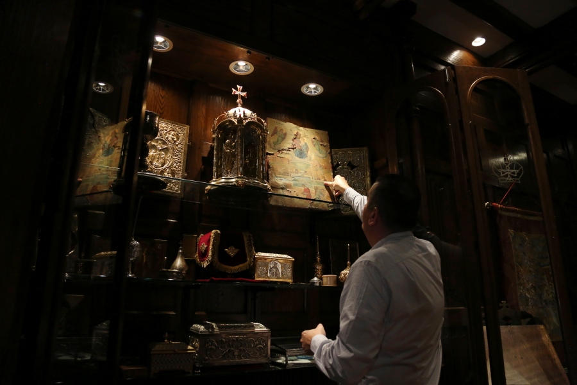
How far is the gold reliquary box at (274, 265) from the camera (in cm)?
225.0
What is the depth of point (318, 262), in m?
2.604
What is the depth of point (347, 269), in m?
2.555
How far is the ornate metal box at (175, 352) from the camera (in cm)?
178.1
